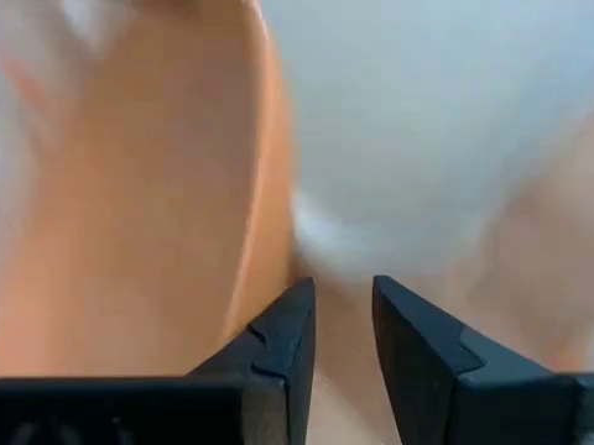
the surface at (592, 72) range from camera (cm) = 24
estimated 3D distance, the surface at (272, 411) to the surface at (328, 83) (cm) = 28
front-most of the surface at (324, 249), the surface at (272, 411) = surface at (272, 411)
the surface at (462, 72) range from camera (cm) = 26
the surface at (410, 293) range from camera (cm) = 9
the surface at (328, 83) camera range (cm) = 30
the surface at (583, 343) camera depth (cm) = 22
